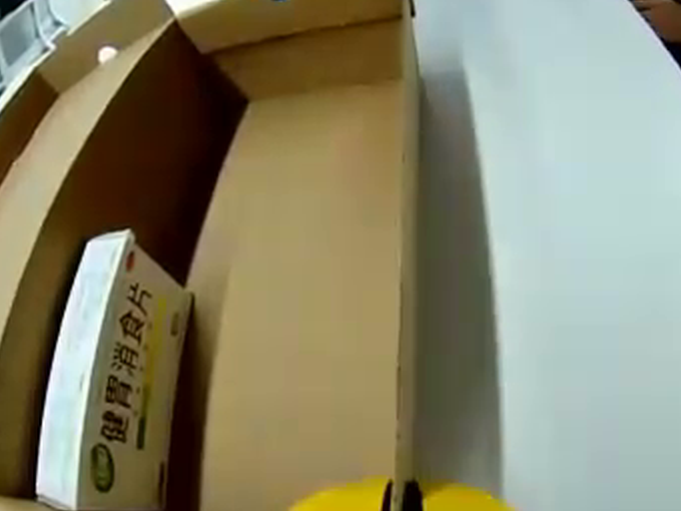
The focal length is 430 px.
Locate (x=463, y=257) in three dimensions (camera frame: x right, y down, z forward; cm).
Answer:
(5.9, 0.1, 19.8)

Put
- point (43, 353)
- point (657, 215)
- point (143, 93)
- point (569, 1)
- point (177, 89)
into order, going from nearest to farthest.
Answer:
point (43, 353) < point (657, 215) < point (143, 93) < point (177, 89) < point (569, 1)

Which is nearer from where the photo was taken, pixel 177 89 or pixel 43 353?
pixel 43 353

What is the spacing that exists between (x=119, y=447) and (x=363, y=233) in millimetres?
153

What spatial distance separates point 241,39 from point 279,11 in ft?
0.113

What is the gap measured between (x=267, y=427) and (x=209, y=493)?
0.143 feet

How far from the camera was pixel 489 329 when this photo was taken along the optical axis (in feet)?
0.579

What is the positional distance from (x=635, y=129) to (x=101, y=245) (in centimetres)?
30.5

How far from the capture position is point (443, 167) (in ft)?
0.753

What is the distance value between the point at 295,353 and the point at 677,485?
18.5cm

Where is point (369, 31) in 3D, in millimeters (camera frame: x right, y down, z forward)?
(14, -142, 241)

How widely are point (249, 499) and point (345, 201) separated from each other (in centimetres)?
15.7

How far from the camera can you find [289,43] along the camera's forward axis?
0.255 metres

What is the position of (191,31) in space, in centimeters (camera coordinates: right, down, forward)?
(-10.4, -15.3, 24.5)

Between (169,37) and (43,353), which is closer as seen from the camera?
(43,353)

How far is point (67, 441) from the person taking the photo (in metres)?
0.124

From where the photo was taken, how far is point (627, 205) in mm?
189

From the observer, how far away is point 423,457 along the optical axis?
0.155m

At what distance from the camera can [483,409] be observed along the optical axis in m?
0.159

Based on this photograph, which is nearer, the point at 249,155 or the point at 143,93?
the point at 143,93

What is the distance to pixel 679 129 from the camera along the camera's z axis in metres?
0.205

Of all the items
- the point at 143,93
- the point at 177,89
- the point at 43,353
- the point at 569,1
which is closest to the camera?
the point at 43,353

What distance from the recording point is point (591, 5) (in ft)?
0.981
